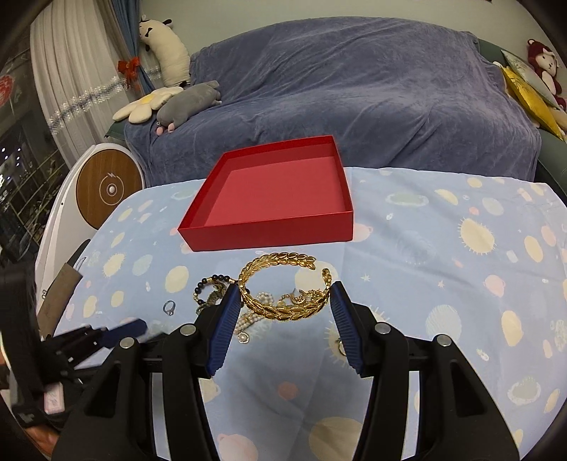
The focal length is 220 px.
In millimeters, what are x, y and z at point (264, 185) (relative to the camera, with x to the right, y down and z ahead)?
(-36, -83, 405)

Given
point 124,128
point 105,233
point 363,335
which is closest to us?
point 363,335

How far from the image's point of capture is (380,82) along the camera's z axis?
0.819m

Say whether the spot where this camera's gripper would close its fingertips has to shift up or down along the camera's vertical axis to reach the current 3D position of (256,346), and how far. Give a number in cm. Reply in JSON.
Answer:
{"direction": "down", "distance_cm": 8.4}

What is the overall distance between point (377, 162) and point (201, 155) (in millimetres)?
782

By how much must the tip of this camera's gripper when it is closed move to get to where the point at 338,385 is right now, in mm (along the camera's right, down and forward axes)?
(48, 104, 27)

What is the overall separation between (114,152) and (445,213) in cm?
136.0

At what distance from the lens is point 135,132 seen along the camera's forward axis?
963mm

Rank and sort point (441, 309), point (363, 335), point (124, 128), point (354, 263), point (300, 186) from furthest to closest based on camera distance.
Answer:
1. point (124, 128)
2. point (300, 186)
3. point (354, 263)
4. point (441, 309)
5. point (363, 335)

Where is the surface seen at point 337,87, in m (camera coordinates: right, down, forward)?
(0.261, -0.694, 0.874)

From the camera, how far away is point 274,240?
0.281 m

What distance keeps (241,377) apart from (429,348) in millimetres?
183

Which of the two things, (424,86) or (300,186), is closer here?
(300,186)

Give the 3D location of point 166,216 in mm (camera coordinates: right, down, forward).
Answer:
(-246, -27, 410)

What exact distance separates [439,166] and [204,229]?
833 mm

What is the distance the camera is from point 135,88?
1.122m

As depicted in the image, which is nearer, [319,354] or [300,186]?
[319,354]

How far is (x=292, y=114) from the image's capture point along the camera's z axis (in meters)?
0.765

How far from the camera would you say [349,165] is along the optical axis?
0.778 m

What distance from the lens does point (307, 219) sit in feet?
0.815

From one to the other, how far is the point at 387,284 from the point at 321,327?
0.087 m

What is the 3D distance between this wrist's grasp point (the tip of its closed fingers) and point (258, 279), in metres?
0.138

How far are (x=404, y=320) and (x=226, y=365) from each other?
188mm

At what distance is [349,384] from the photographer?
0.154 meters

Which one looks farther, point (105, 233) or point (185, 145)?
point (185, 145)

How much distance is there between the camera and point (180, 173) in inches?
40.80

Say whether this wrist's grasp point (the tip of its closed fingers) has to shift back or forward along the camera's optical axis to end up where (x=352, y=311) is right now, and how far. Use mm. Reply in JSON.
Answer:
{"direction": "back", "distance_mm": 44}
